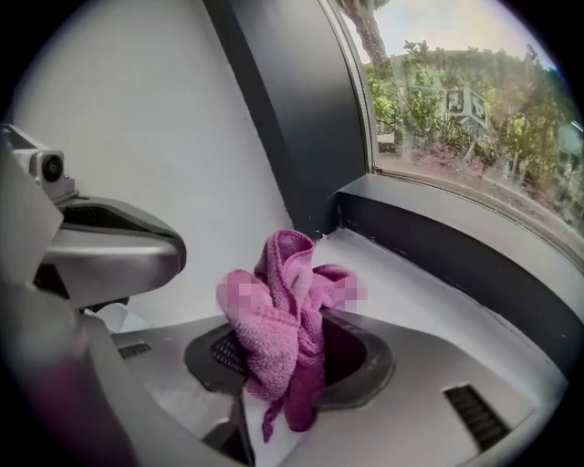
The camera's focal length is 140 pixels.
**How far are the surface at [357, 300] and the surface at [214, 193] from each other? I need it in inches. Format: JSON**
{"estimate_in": 6.5}

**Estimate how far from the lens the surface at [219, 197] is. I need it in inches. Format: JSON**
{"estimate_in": 5.1}

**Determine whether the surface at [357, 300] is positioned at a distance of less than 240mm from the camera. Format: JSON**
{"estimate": true}

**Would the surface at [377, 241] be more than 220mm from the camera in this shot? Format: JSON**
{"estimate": false}

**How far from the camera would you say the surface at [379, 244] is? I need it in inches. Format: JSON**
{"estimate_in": 5.4}

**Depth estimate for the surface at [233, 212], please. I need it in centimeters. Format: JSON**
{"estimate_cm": 14.4}

